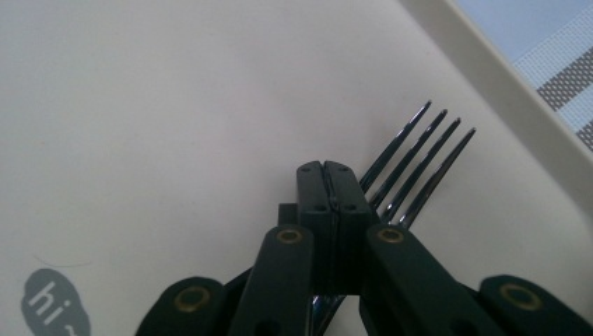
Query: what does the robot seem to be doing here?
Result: it looks like it's picking up or placing a fork on a tray.
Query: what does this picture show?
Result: a close-up of a black gripper right over a fork lying on a pale tray.
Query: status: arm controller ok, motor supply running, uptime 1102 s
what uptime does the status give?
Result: 1102 s
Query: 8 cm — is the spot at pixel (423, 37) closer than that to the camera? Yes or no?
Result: no
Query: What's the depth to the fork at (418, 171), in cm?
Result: The fork at (418, 171) sits about 11.9 cm away.
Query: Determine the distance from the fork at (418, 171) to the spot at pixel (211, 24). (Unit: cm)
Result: About 10.6 cm, straight-line.
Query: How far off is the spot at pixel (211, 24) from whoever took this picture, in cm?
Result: It's roughly 13.0 cm from the lens.
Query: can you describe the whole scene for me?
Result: a black gripper is over a metal fork on a pale, off-white tray with a raised rim. there's a grey oval mark with white lettering at the lower left. past the rim at the top right you can see a bluish surface with a grey and white woven pattern.
